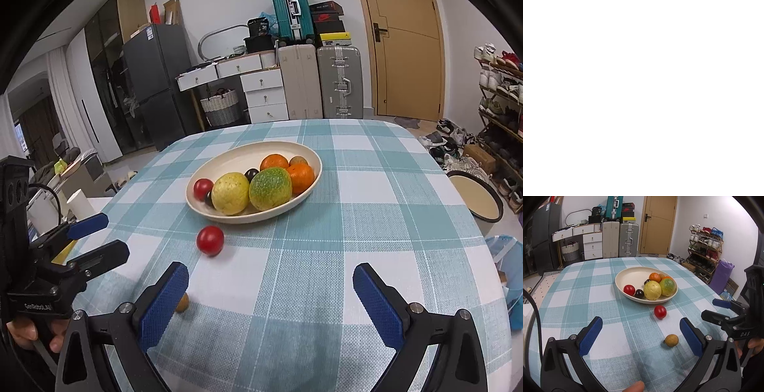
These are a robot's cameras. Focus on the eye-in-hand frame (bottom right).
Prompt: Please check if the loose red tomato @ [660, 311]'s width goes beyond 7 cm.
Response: no

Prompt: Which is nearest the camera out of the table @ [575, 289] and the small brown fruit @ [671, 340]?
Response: small brown fruit

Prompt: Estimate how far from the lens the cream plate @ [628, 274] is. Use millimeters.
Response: 335

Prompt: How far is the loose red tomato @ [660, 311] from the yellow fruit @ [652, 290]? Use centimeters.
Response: 5.5

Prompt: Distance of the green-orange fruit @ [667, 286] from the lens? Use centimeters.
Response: 24.0

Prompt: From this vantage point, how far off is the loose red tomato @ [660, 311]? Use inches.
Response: 7.7

